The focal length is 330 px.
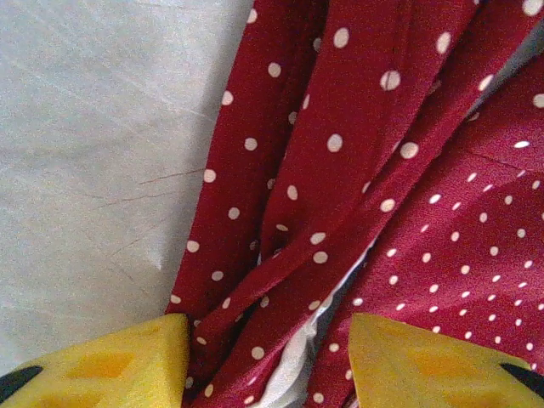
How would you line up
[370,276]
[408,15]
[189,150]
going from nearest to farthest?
[408,15], [189,150], [370,276]

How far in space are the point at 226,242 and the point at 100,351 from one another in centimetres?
3.6

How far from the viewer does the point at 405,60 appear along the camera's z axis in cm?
6.2

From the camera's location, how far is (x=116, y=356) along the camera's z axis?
70mm

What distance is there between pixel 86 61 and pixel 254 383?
8.9 cm

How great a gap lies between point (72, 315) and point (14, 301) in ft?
0.04

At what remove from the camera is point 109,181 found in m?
0.07

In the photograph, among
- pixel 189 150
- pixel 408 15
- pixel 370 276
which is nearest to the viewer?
pixel 408 15

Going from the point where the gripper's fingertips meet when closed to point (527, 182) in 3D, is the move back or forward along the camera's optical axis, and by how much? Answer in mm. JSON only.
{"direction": "forward", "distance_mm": 22}

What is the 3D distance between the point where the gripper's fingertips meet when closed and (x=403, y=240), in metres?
0.05

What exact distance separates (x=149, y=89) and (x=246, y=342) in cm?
6.4

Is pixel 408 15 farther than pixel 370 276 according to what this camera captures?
No

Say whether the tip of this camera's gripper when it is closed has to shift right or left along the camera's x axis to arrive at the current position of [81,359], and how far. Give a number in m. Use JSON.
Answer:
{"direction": "left", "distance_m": 0.038}

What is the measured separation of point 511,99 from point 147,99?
3.91 inches

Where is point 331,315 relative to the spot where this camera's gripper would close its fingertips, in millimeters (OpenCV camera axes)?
(20, 2, 18)

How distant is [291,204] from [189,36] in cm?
4.2

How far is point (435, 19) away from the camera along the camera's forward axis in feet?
0.20

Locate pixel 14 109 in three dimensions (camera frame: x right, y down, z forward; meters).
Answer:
(-0.047, -0.018, 0.062)

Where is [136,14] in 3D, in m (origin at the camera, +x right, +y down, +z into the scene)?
(-0.026, -0.037, 0.065)

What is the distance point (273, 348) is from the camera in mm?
81

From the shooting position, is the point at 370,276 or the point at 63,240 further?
the point at 370,276

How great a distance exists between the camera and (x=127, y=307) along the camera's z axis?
0.09 meters

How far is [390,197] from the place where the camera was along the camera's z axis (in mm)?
73

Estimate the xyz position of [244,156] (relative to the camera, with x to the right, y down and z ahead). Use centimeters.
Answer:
(-0.5, -1.1, 7.9)

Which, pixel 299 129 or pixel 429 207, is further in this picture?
pixel 429 207

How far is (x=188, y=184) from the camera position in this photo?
8.3 centimetres

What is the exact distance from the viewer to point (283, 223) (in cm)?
7.5
